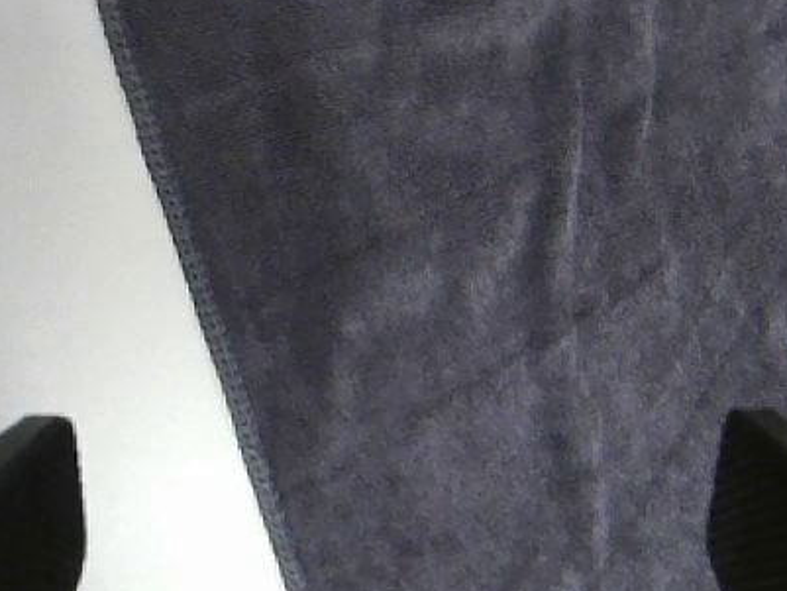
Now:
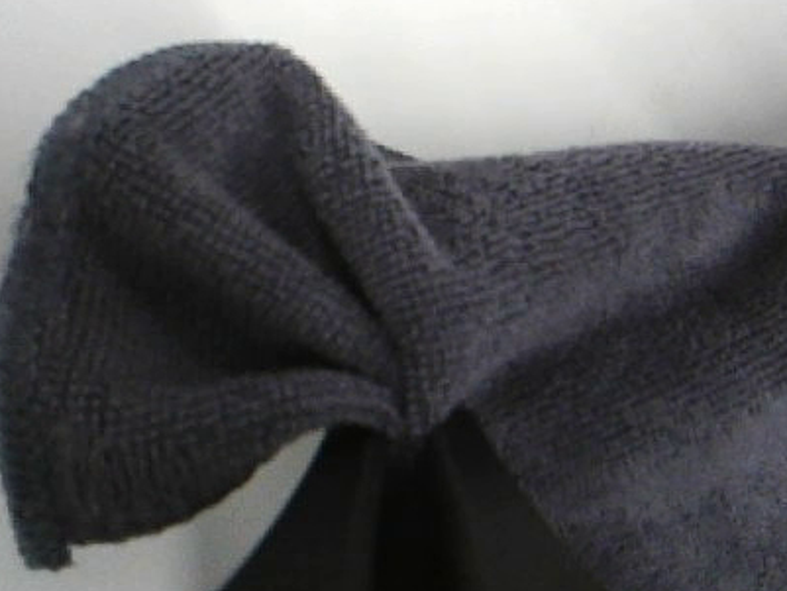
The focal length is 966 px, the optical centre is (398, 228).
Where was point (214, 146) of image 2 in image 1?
out of view
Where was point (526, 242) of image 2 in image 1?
out of view
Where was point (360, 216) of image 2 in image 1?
out of view
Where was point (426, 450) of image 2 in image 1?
on the gripper
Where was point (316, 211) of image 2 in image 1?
out of view
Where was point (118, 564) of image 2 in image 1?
out of view
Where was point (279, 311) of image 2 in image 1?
out of view
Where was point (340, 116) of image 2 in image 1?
out of view
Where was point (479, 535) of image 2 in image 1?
on the gripper
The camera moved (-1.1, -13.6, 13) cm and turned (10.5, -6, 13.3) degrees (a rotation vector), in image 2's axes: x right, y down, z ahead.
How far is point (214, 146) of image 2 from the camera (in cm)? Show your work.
Same point in image 1: out of view, so can't triangulate
Estimated depth ≈ 12.0 cm
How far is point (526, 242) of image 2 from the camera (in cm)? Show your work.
Same point in image 1: out of view, so can't triangulate
Estimated depth ≈ 13.9 cm
